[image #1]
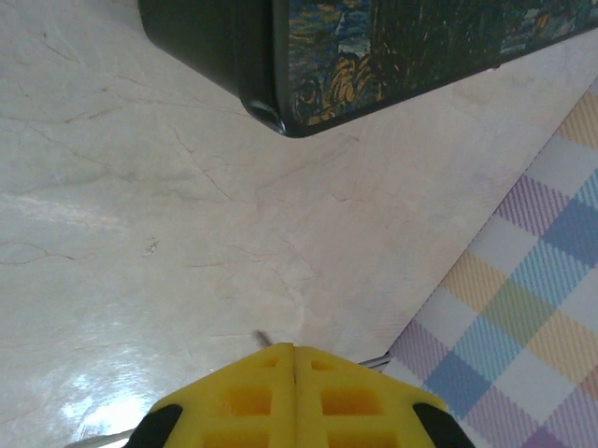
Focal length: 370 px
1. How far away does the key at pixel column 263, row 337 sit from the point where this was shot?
The depth is 34.5 cm.
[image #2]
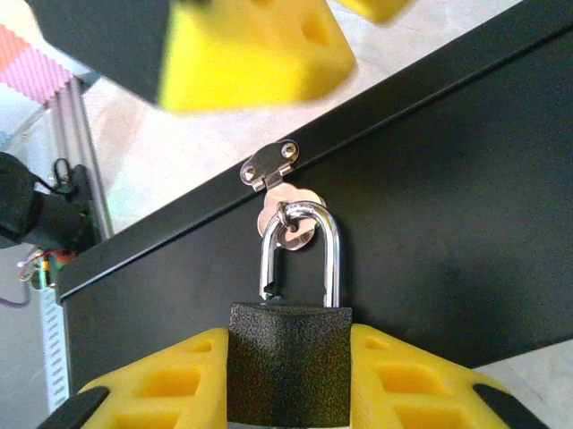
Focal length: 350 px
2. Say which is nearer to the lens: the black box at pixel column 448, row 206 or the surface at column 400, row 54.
The black box at pixel column 448, row 206 is closest.
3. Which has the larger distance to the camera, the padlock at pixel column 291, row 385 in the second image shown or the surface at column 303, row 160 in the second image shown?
That's the surface at column 303, row 160 in the second image shown.
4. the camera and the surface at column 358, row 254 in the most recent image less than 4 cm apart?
No.
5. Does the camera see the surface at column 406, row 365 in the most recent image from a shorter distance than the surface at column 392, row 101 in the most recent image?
Yes.
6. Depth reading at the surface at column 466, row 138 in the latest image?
9.6 cm or so.
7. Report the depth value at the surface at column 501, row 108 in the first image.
It's roughly 40.6 cm from the lens.
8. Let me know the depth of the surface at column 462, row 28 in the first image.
12.2 cm or so.
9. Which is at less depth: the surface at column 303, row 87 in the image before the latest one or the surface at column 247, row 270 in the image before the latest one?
The surface at column 303, row 87 in the image before the latest one is the nearer one.
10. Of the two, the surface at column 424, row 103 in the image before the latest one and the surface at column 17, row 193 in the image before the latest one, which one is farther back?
the surface at column 424, row 103 in the image before the latest one
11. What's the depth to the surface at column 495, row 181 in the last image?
Close to 9.1 cm.
